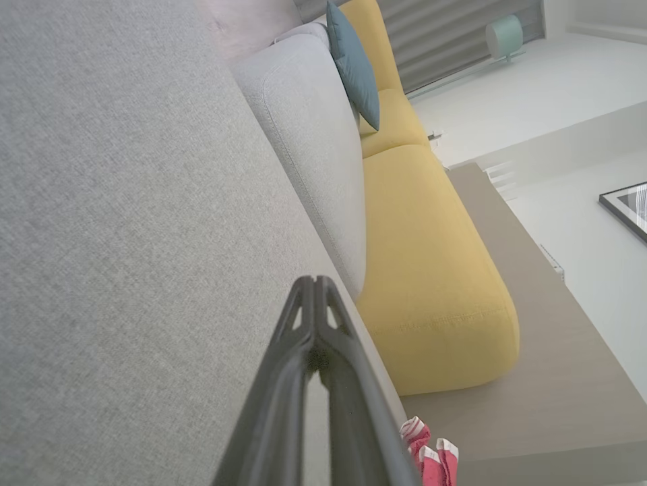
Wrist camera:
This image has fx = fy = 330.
Input: Give me the depth of the spot at pixel (304, 93). Give it in centimeters.
Output: 74 centimetres
Input: Let me know whether the spot at pixel (86, 75) is farther from the camera than 30 centimetres.
Output: no
Input: Checking: how far is the spot at pixel (50, 122) from the spot at pixel (96, 429)? Give it in centimeters.
Output: 14 centimetres
Input: depth of the spot at pixel (96, 429)
Give it in centimeters.
Output: 13 centimetres
Input: Given the spot at pixel (255, 312) and the spot at pixel (615, 287), return the one farther from the camera.
Output: the spot at pixel (615, 287)
Input: What depth would a depth sensor at the camera report for the spot at pixel (50, 122)? Give it in centimeters.
Output: 15 centimetres
